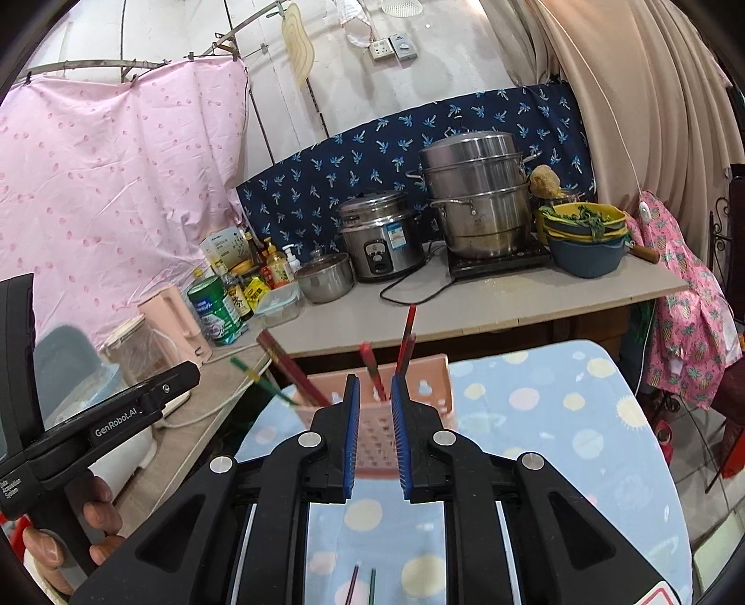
In this image, the depth of the rice cooker at column 378, row 227 is roughly 80.9 centimetres.
To fit around the rice cooker at column 378, row 227, the fingers should spread 22.8 centimetres.
Depth comparison of the pink perforated utensil basket at column 428, row 377 and the green can at column 213, row 303: the farther is the green can.
